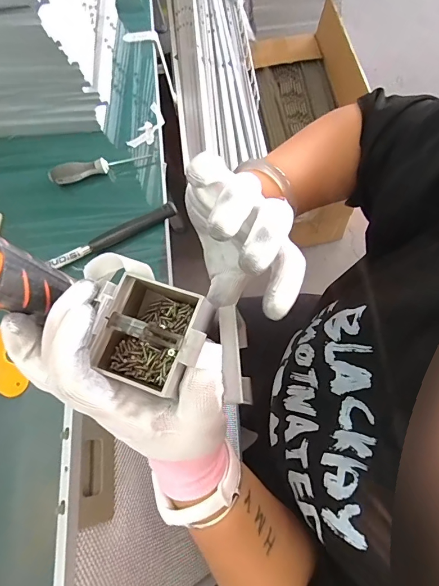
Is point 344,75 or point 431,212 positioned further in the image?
point 344,75

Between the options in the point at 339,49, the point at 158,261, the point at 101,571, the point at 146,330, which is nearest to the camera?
the point at 146,330

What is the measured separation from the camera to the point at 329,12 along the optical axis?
99.0cm

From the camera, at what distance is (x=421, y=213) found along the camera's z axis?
0.985 ft

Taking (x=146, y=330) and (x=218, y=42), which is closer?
(x=146, y=330)

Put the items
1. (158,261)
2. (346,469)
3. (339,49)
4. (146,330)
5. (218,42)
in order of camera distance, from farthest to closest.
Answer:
(339,49) > (218,42) > (158,261) > (346,469) > (146,330)

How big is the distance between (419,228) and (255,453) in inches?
19.60

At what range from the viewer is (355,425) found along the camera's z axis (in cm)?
31.2

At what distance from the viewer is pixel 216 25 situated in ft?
2.97

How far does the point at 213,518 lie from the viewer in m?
0.28

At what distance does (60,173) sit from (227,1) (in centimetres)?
71.9

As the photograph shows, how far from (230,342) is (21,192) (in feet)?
2.47

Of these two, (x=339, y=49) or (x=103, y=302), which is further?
(x=339, y=49)

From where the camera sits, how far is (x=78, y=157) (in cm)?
71.9

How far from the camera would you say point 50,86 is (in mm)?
569

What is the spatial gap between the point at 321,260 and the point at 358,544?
1.11 metres

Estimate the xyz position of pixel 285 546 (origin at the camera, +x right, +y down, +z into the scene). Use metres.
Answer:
(0.056, 0.206, 0.313)

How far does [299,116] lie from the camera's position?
1074 millimetres

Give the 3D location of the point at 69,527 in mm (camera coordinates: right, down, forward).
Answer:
(-110, 176, 308)

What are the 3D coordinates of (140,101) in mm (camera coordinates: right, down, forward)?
(-154, -389, 765)

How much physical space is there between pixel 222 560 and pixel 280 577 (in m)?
0.05

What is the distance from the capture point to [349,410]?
0.32 m

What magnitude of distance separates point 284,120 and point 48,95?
0.70m
